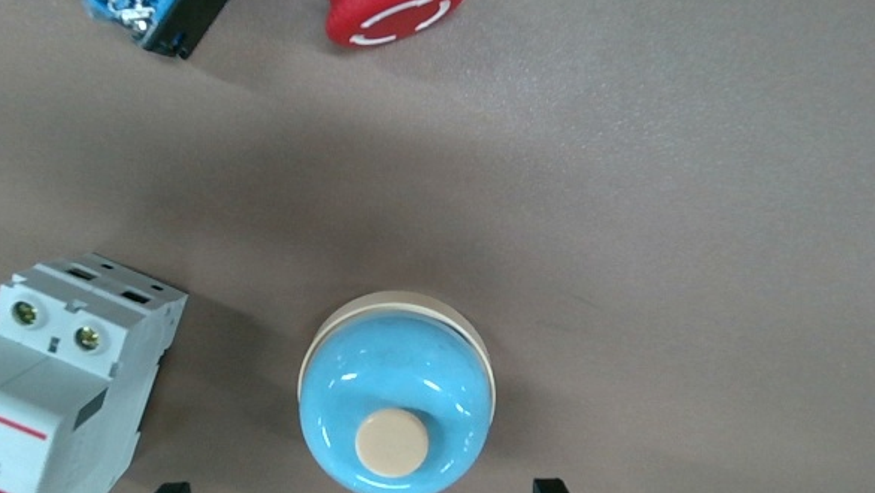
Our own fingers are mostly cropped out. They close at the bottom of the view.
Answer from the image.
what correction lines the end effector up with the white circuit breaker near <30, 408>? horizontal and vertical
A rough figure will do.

Jog 77 mm to the left and 32 mm up.

